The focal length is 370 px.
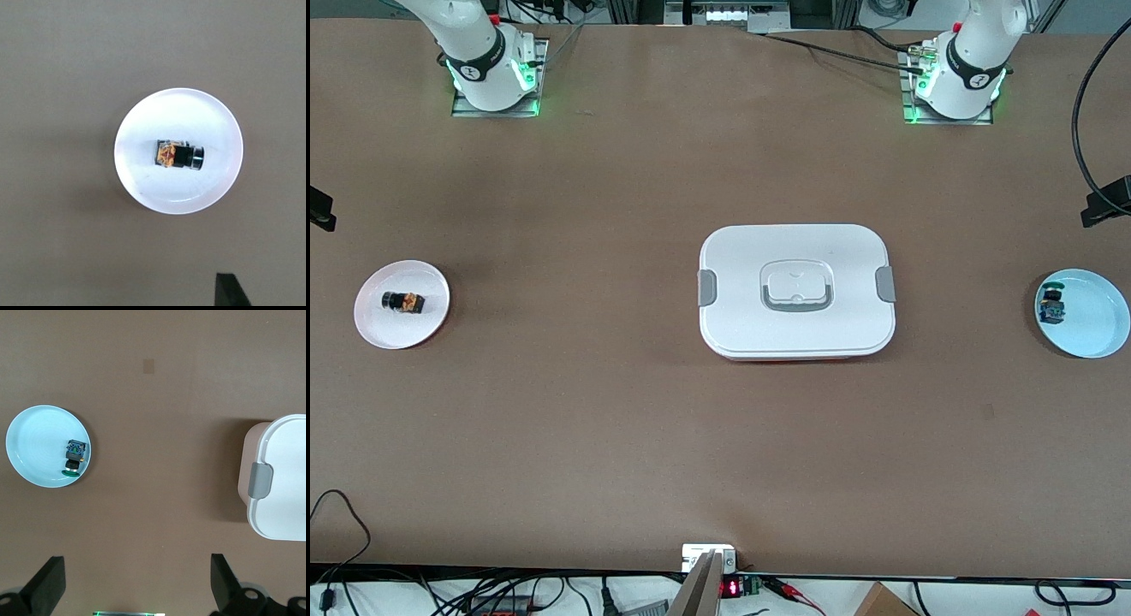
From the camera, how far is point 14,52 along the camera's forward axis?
50.8 cm

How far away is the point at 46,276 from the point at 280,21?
1.695 ft

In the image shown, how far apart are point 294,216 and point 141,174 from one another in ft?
0.823

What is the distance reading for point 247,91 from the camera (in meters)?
0.547

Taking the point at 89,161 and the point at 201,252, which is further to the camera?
the point at 201,252

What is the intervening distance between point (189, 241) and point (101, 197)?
0.155 meters

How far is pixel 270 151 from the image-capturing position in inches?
22.40

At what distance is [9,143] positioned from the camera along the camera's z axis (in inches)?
20.99

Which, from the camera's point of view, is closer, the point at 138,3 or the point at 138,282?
the point at 138,3

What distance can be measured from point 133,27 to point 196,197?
26.3 cm

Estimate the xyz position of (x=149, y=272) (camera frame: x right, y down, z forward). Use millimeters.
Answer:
(-7, 189, 593)

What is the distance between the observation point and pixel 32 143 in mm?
536

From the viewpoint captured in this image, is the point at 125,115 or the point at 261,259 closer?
the point at 125,115

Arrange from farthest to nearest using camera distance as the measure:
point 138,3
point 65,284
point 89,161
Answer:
1. point 65,284
2. point 89,161
3. point 138,3

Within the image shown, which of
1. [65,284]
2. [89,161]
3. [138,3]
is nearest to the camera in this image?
[138,3]

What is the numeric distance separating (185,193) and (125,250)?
0.130 metres

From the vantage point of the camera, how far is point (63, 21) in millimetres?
505

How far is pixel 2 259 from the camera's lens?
0.568 meters

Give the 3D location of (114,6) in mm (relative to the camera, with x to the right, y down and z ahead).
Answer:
(-53, -202, 507)

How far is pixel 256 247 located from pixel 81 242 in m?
0.274

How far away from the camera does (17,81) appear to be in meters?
0.517

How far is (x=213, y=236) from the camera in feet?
1.934

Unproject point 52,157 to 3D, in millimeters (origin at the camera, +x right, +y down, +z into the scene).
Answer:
(-148, 7, 543)
